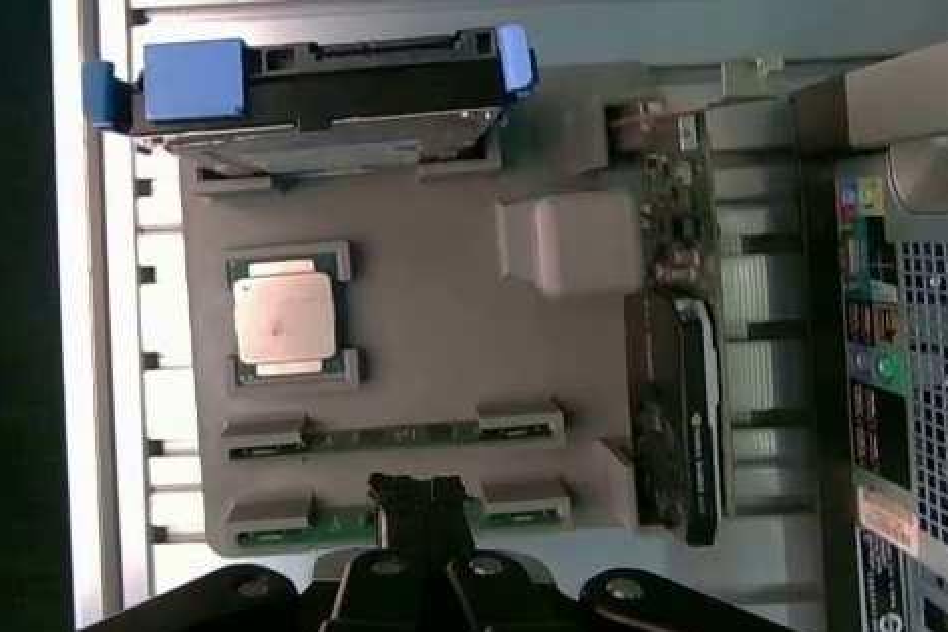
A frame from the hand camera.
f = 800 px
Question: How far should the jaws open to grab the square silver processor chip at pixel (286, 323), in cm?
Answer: 4.3 cm.

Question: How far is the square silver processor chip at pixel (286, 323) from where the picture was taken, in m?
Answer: 0.341 m.

